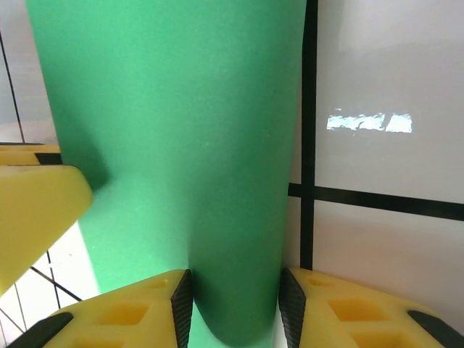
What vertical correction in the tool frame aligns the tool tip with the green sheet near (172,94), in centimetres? You'd move 5.6 centimetres up.
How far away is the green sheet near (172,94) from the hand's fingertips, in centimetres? The green sheet near (172,94) is 6.3 centimetres away.
